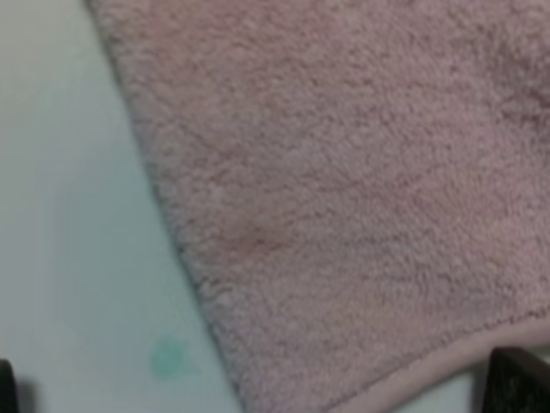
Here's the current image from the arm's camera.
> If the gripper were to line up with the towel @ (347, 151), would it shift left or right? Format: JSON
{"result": "right"}
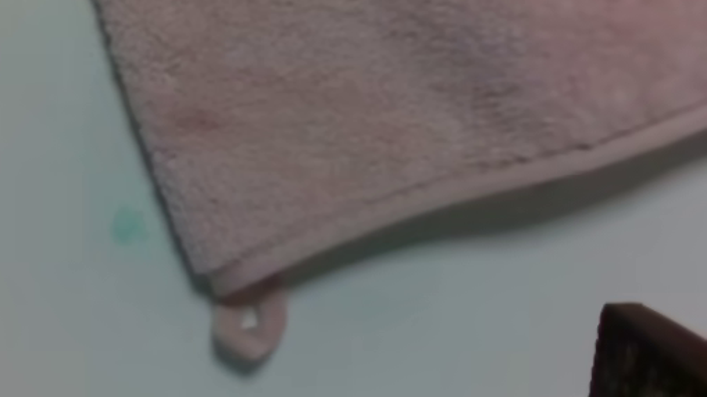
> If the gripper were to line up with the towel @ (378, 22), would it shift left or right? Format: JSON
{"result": "right"}
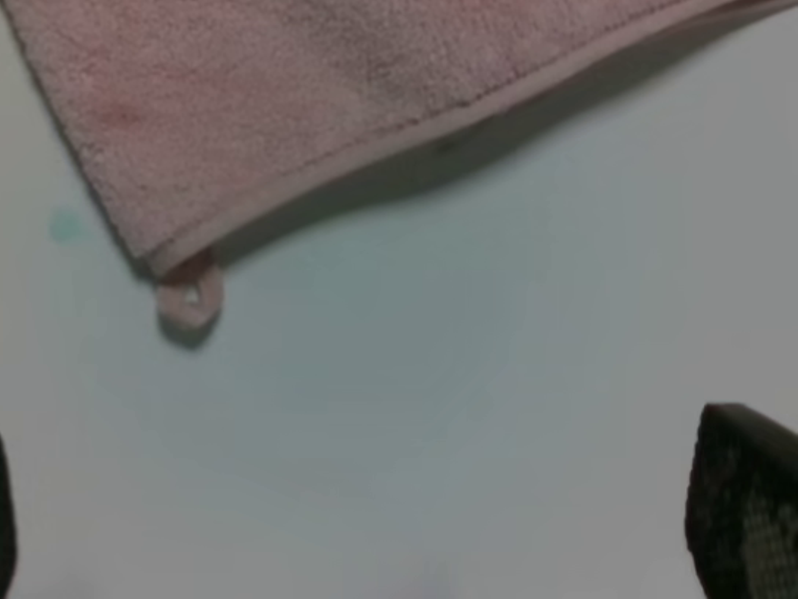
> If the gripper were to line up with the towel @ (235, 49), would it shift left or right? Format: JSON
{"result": "left"}
